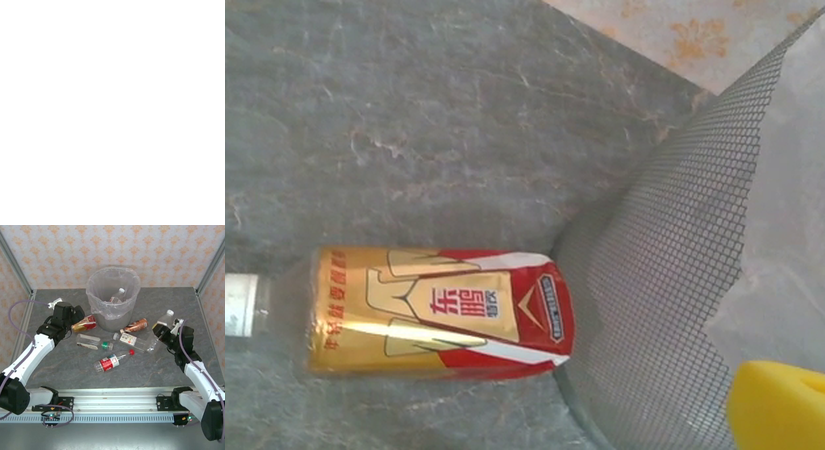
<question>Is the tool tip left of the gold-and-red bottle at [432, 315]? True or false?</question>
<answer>False.</answer>
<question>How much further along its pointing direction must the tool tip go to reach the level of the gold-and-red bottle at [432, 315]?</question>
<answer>134 mm.</answer>
